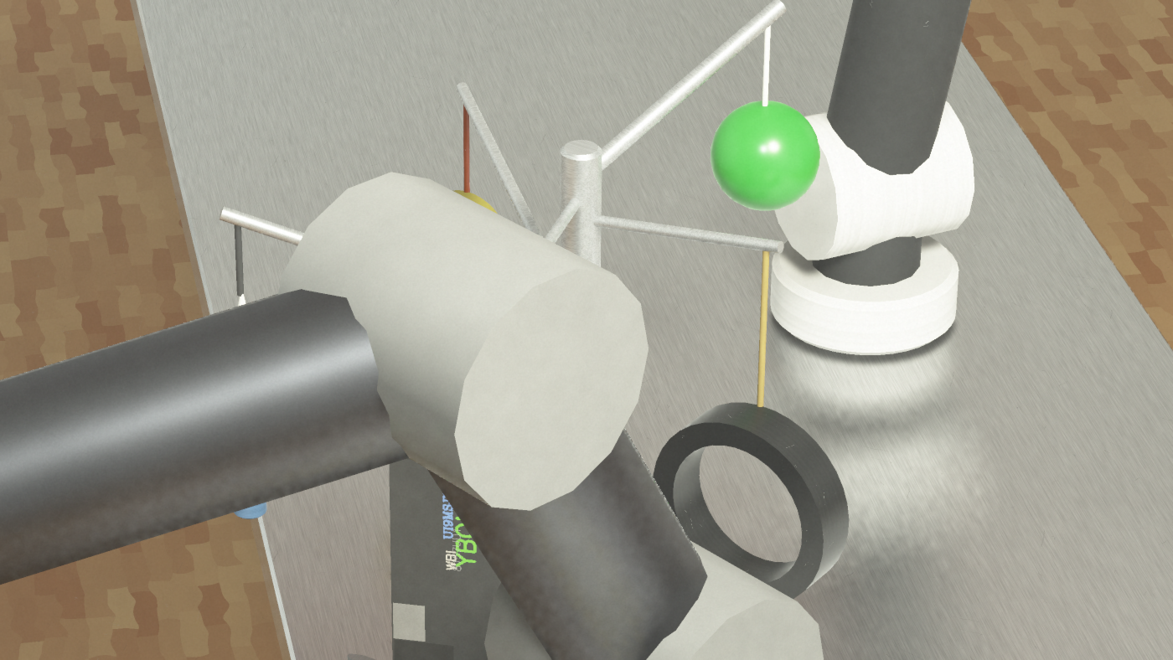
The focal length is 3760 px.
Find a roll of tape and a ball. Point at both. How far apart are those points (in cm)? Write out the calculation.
Roll of tape: at (791, 466), depth ≈ 183.1 cm
Ball: at (765, 156), depth ≈ 191.2 cm
Difference in the image plane ≈ 15.5 cm
Depth difference = 191.2 - 183.1 = 8.1 cm
Straight-line distance = √(difference in the image plane² + depth difference²) = √(15.5² + 8.1²) = 17.5 cm
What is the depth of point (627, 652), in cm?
149.6
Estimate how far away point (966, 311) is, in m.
2.21
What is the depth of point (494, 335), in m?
1.34
